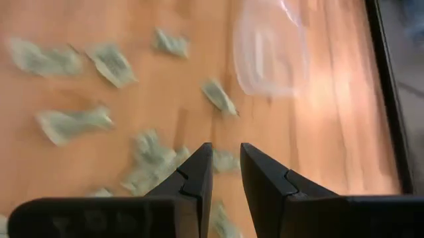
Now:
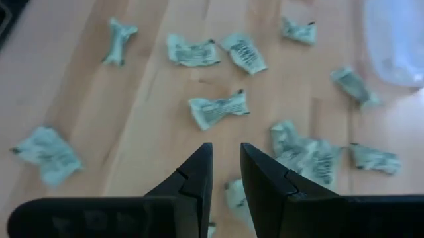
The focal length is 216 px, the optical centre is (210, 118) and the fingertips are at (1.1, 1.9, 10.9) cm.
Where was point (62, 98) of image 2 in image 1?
out of view
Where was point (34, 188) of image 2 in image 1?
out of view
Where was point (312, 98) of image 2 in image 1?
[180, 109]
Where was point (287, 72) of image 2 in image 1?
[157, 83]
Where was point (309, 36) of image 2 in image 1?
[180, 49]
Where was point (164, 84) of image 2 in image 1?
[9, 95]
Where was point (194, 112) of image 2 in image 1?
[44, 127]
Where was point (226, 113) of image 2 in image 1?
[84, 126]
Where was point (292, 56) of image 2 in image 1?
[163, 68]
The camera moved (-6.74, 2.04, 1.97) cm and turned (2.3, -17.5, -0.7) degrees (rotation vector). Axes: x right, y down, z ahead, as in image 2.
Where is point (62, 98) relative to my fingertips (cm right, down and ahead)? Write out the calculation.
Same point in image 1: out of view, so can't triangulate
Depth: about 19.9 cm
Right of the camera: about -13.8 cm
Down from the camera: about -1.8 cm
Offset = (right, down, depth) - fingertips = (-13.8, -1.8, 19.9) - (1.1, 1.9, 10.9) = (-14.9, -3.7, 9.0) cm
Between the fingers? no
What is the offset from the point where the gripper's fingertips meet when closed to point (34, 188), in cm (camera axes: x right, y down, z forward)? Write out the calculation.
Same point in image 1: out of view, so can't triangulate
Depth: about 17.4 cm
Right of the camera: about -14.4 cm
Down from the camera: about 5.8 cm
Offset = (right, down, depth) - fingertips = (-14.4, 5.8, 17.4) - (1.1, 1.9, 10.9) = (-15.5, 3.9, 6.5) cm
Between the fingers? no
